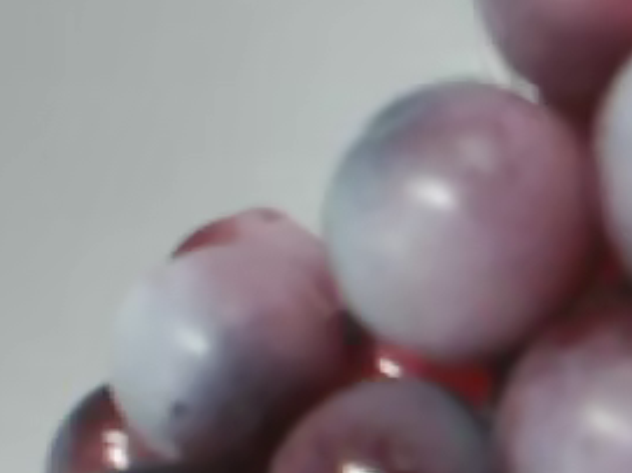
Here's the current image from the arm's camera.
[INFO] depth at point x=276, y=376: 3.4 in
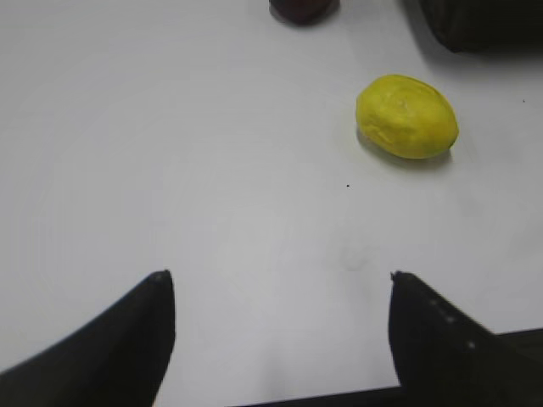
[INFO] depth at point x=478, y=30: 14.9 in
